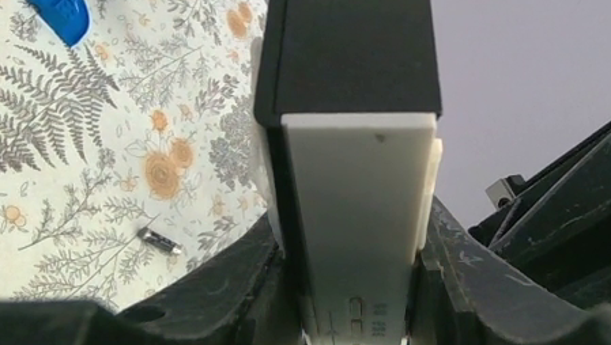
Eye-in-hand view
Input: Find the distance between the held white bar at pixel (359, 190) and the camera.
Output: 8 cm
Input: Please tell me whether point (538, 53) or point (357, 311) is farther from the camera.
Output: point (538, 53)
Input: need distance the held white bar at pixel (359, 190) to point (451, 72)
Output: 78 cm
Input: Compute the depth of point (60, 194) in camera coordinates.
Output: 46 cm
